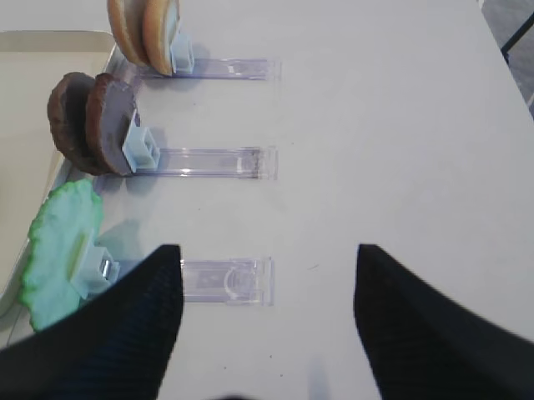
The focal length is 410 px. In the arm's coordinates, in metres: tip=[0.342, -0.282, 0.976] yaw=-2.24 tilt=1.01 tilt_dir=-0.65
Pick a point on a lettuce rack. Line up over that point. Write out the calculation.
Lettuce rack: at (226, 281)
Going straight down, the gripper lands at: (276, 395)
Offset right in the image ≈ -0.040 m
Offset up in the image ≈ 0.084 m
Image right, in the arm's axes = (cos(yaw), sin(yaw)) = (cos(-2.24), sin(-2.24)) = (-0.620, -0.784)
Image up, in the arm's axes = (-sin(yaw), cos(yaw)) = (0.784, -0.620)
Move = offset right × image right + offset up × image up = -0.040 × (-0.620, -0.784) + 0.084 × (0.784, -0.620) = (0.091, -0.021) m
Goal = tip + move = (0.342, -0.282) + (0.091, -0.021) = (0.433, -0.303) m
Length of the move = √(0.091² + (-0.021)²) = 0.093 m
Lined up before moving (within 0.02 m)? 0.093 ≥ 0.02, so no
